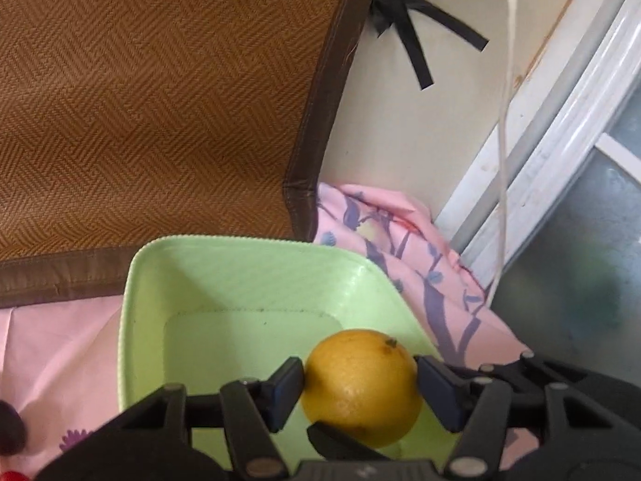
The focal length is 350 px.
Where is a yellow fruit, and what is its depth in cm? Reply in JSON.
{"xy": [359, 376], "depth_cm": 14.5}
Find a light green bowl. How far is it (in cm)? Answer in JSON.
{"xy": [214, 311], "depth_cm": 22.4}
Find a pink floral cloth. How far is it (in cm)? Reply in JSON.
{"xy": [73, 357], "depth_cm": 14.6}
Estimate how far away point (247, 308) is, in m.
0.238
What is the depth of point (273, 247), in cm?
22.5
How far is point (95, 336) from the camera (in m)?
0.164
